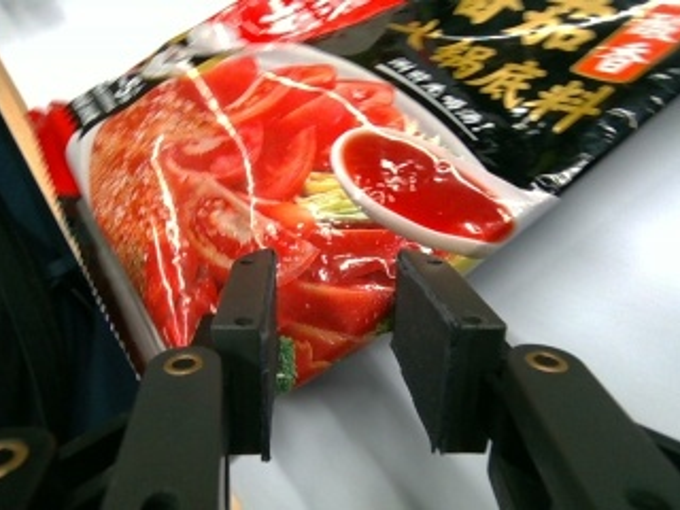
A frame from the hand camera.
Need depth of point x=262, y=64 from the camera. Report lengths in centimetres.
Looks like 18.9 centimetres.

What's the depth of point x=362, y=326 in this frame, in centimetres?
12.2 centimetres, roughly.

What is the distance between the camera and point x=417, y=432, in centimetres?
Roughly 15.3 centimetres.

Point x=598, y=205 vs point x=627, y=447: is the first one nearer the camera? Return a boolean.
false

Distance of point x=421, y=307 from the lens, in centimetres?
It's roughly 8.6 centimetres from the lens.

Work out how far point x=364, y=470 is from the camera's viewpoint. Report lengths in centimetres.
It's roughly 15.0 centimetres from the lens.

